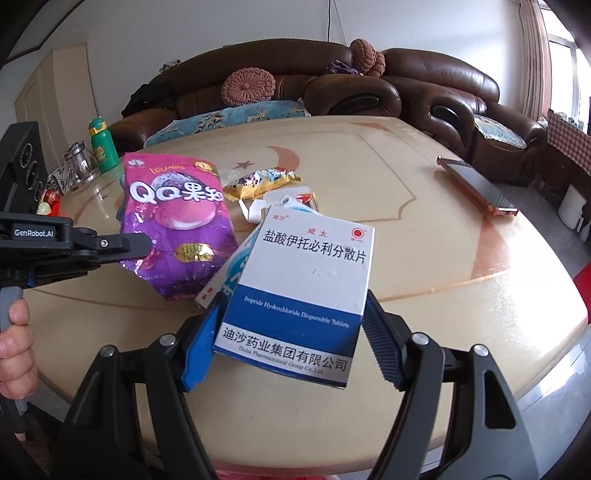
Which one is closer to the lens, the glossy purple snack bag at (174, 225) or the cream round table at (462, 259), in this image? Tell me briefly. Closer: the glossy purple snack bag
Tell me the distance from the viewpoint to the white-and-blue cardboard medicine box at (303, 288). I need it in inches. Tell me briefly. Approximately 4.0 in.
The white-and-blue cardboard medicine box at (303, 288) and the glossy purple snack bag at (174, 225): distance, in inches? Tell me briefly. Straight line: 4.7 in.
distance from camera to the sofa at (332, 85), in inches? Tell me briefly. 36.0 in, roughly.
